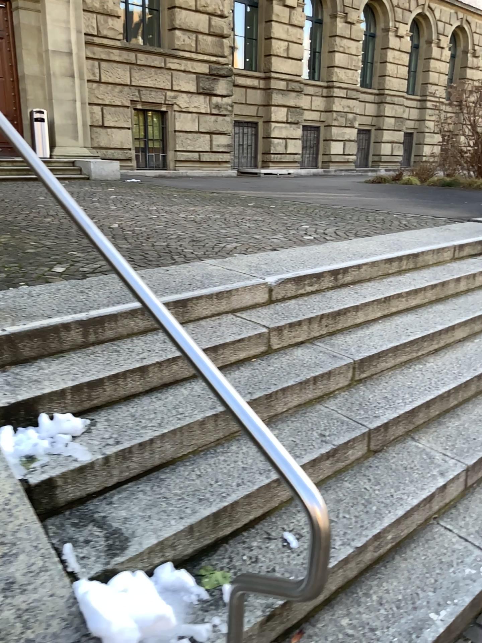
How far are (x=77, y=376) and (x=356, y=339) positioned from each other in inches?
65.2

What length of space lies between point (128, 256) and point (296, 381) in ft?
5.36

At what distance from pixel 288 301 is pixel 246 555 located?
171 cm

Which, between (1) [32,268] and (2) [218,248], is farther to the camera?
(2) [218,248]

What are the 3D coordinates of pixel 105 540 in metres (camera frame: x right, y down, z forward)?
(-0.43, 0.71, 1.68)

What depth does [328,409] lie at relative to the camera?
258 centimetres

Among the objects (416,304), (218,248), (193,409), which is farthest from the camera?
(218,248)

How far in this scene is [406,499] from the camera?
217 cm

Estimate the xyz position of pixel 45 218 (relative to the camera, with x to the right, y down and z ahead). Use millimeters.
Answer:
(-1807, -889, 4918)

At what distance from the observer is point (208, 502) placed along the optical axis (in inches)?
74.3

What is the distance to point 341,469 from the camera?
7.65 feet

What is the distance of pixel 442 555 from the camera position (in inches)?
82.0

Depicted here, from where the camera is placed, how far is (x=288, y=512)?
2064 mm

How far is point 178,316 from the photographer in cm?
280

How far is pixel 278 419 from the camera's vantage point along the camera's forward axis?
94.3 inches

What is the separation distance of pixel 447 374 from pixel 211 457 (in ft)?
5.40

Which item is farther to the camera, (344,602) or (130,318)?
(130,318)

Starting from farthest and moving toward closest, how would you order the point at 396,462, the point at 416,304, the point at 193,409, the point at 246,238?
1. the point at 246,238
2. the point at 416,304
3. the point at 396,462
4. the point at 193,409

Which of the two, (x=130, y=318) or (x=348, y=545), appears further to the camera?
(x=130, y=318)

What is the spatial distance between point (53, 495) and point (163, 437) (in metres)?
0.45

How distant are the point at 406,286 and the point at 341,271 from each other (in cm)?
49

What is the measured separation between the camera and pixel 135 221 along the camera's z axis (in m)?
4.93

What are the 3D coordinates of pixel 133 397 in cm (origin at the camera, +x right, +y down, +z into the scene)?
(-46, 35, 228)
